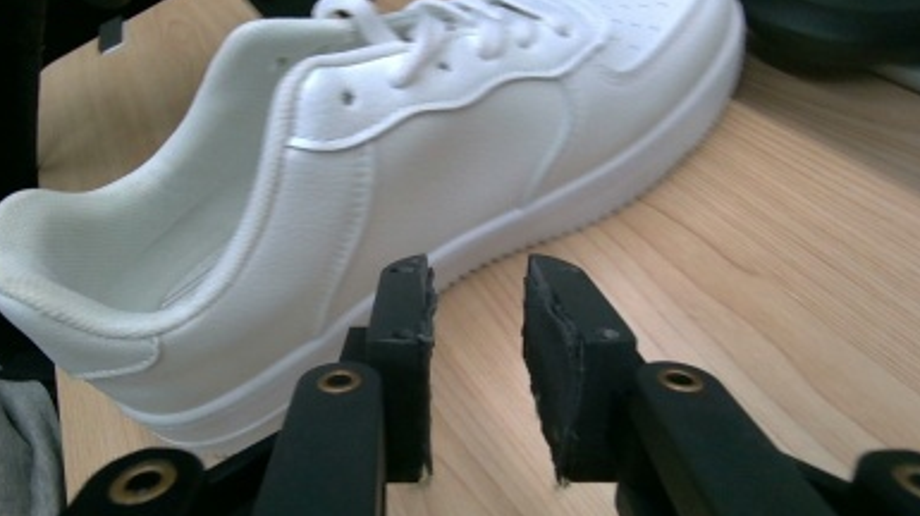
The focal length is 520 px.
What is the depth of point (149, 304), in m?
0.191
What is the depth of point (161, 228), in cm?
18.4
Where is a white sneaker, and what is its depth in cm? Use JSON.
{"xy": [443, 130], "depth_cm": 14.3}
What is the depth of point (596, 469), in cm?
8.0
